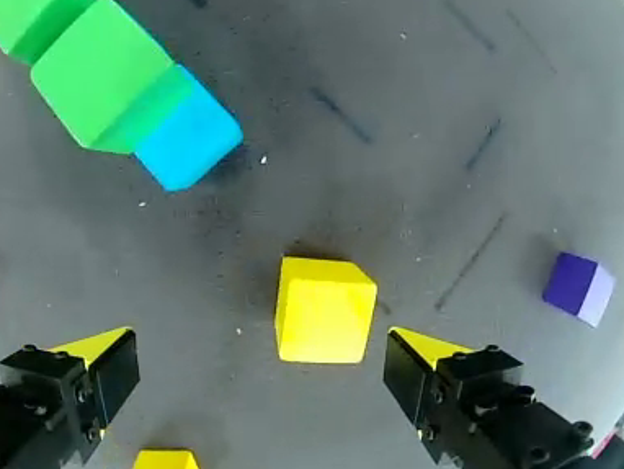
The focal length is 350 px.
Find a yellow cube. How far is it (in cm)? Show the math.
Pixel: (325, 298)
Edge pixels: (278, 307), (371, 316)
Span in the image = √((371 - 278)² + (316 - 307)²) = 93 px
Actual span ≈ 3.0 cm
Distance = focal length × actual span / span in the image = 350 × 3.0 / 93 = 11.3 cm
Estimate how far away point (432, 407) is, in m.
0.07
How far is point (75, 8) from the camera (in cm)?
7.4
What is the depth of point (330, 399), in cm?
14.3
